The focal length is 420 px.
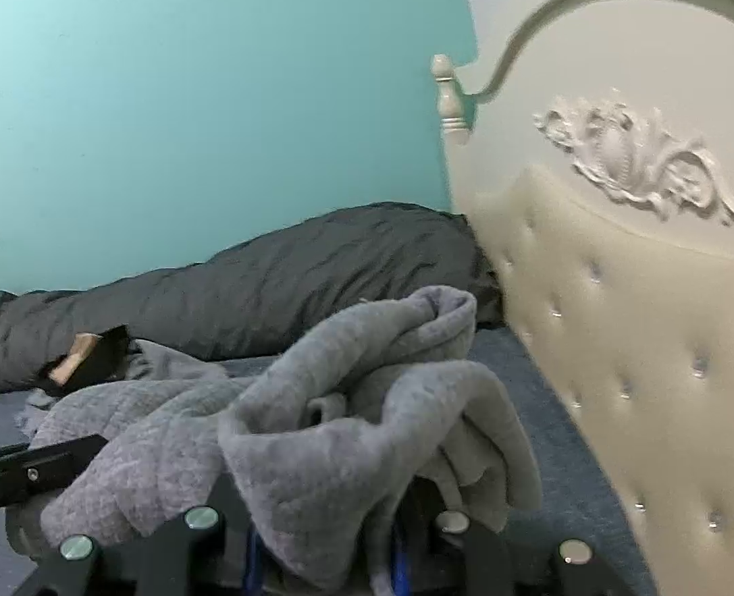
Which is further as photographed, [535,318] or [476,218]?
[476,218]

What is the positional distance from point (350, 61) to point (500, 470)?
1096mm

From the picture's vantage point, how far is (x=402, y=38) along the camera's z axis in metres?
0.95

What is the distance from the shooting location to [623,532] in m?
0.36

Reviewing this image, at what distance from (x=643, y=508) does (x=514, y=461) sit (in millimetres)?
398

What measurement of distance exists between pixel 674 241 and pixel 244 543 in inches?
15.70

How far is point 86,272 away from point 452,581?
4.724 feet

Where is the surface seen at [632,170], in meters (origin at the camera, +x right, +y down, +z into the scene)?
(0.274, -0.135, 0.348)

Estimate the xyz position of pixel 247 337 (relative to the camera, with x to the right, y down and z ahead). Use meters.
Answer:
(-0.251, 0.081, 0.846)

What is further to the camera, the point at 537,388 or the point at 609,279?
the point at 537,388

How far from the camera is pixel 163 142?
1.02 meters

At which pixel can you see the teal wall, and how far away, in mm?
[124,75], 924 mm

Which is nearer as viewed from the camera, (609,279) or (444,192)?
(609,279)

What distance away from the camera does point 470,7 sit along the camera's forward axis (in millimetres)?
895

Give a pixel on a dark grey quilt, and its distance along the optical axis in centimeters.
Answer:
[259, 291], 85.6 centimeters

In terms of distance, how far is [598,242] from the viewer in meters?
0.43

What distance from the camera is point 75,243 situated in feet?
3.63

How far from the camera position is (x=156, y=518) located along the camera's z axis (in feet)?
0.34

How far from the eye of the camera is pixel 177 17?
872 mm
